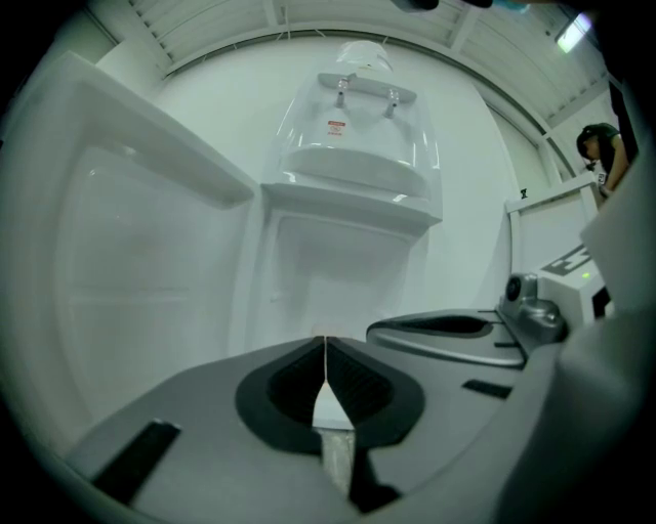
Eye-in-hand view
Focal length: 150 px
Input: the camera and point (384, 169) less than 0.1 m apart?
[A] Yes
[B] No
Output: B
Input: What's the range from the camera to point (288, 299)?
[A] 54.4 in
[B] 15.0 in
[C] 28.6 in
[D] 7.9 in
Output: B
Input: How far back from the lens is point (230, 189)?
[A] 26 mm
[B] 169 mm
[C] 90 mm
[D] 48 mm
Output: B
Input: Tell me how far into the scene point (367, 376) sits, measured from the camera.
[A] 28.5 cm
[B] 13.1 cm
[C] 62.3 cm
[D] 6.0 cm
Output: D
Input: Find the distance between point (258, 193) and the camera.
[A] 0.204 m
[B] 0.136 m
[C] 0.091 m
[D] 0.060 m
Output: A
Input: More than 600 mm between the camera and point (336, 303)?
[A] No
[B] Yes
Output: A
